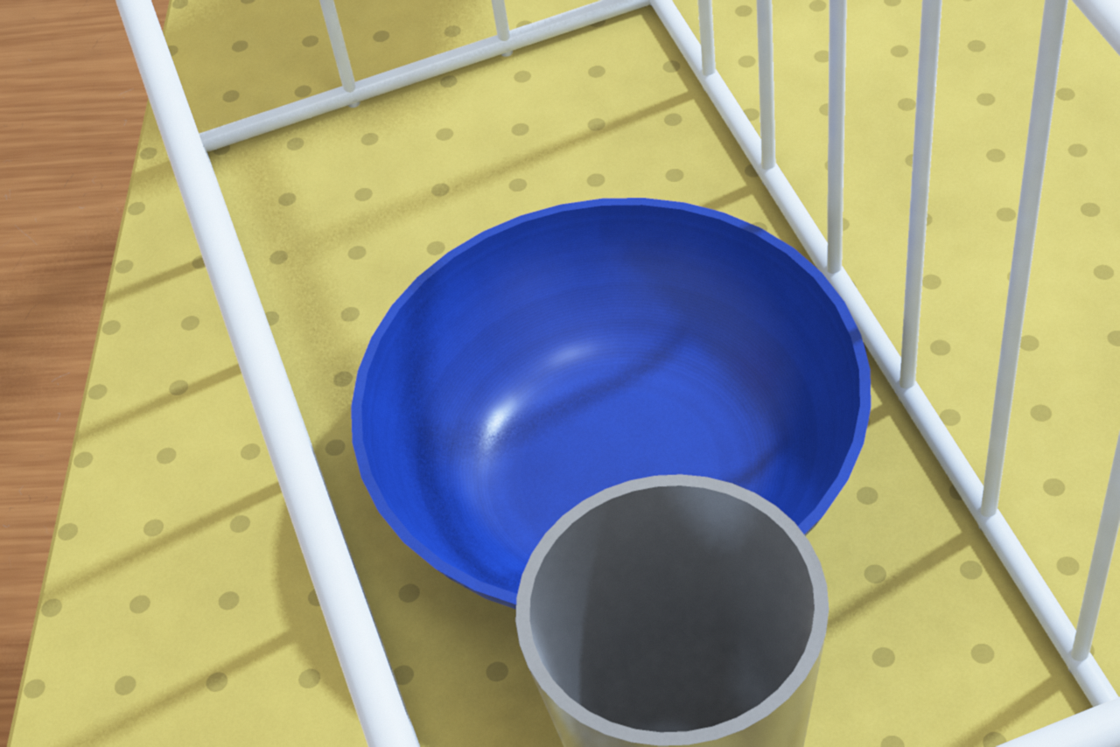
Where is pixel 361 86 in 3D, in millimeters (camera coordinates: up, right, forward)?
(103, -71, 667)

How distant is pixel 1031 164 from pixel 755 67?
0.837 ft

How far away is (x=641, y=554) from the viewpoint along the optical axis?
0.438 m

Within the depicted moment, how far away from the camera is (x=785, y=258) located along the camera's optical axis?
1.807 feet

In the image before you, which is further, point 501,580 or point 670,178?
point 670,178

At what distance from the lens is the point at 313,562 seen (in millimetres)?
302

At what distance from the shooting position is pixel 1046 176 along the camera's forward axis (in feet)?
2.023

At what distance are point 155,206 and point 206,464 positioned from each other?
117mm

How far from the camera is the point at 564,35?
0.684m

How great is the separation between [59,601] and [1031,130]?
1.032 feet

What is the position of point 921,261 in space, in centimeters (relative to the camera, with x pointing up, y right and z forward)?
(3.1, 10.0, 51.6)

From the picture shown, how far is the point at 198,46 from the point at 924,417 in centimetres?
31.6

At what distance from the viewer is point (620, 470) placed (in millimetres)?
557

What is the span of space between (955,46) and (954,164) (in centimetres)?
5.8

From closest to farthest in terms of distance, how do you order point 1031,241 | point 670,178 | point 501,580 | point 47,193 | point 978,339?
point 1031,241 < point 501,580 < point 978,339 < point 670,178 < point 47,193

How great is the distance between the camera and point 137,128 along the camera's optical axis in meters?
1.726

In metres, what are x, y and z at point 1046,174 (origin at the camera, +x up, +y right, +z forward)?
(0.066, 0.161, 0.617)

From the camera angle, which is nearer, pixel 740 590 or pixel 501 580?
pixel 740 590

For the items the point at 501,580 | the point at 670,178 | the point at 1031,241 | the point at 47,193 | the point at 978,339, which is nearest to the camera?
the point at 1031,241

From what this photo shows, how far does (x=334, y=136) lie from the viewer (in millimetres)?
664

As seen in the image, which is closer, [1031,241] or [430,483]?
[1031,241]

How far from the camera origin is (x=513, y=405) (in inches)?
22.61

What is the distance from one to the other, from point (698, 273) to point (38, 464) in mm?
1037
